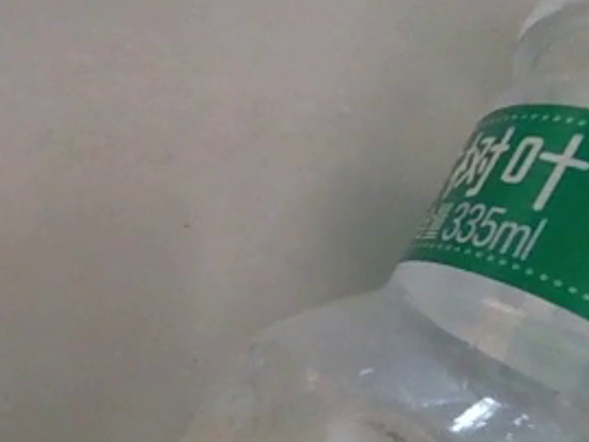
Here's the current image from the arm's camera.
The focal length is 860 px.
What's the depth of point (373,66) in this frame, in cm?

11.9 centimetres.

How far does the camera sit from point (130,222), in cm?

11.0 centimetres.

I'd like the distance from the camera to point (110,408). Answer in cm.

10.7 centimetres.

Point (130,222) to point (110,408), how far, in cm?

2.4 centimetres.

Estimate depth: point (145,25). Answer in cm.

11.2 centimetres.

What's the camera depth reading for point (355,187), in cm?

11.8 centimetres.

